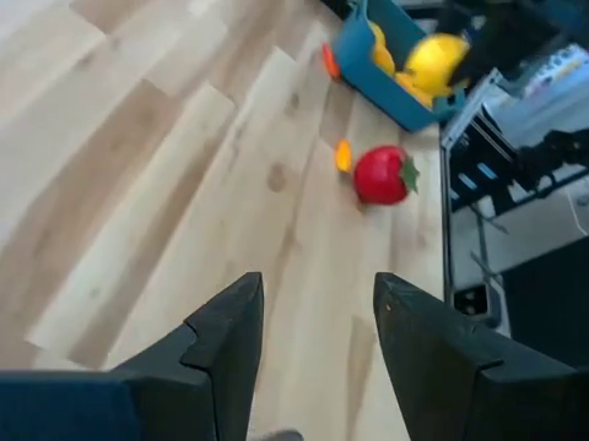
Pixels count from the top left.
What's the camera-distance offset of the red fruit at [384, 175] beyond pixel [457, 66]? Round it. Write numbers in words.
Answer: seven centimetres
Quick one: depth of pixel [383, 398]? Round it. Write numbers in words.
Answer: thirty-five centimetres
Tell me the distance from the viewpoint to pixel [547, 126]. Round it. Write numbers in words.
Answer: two hundred seventy-seven centimetres
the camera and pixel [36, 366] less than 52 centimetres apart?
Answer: yes
